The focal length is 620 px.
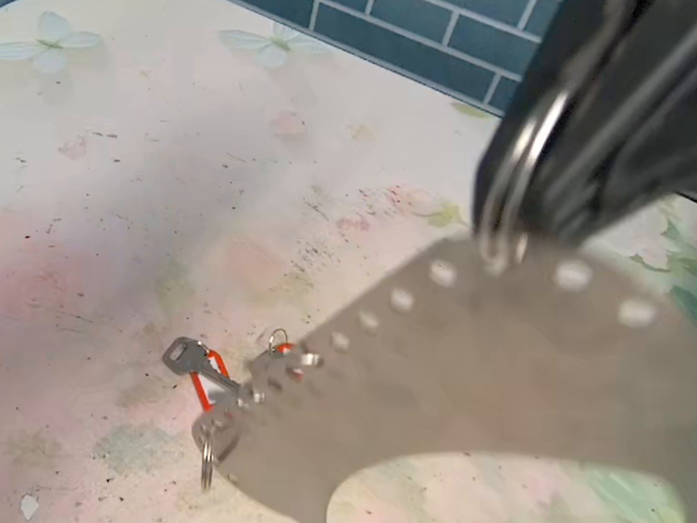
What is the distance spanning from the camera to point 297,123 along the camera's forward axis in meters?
0.583

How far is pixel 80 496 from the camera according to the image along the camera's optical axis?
304 millimetres

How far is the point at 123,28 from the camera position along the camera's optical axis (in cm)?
62.7

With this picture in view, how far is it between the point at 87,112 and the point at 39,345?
24.2 centimetres

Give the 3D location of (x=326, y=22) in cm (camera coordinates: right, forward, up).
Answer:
(-3.4, 76.1, 26.1)

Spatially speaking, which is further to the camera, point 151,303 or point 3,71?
point 3,71

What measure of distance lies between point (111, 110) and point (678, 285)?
0.474m

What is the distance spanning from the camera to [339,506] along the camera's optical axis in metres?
0.348

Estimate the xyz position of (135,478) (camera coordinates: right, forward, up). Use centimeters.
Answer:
(-11.6, 32.0, -11.2)

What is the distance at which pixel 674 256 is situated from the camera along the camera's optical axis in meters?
0.584

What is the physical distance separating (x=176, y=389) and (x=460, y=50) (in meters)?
0.502

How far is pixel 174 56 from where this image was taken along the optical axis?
60.9 centimetres

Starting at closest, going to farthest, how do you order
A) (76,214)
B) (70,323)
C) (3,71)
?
(70,323), (76,214), (3,71)

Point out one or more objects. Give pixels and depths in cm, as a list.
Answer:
- keys (199, 367): 37.9 cm

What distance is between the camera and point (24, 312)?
366mm

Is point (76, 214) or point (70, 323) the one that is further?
point (76, 214)

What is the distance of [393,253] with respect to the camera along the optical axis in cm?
50.0

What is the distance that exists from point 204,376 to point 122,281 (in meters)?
0.090
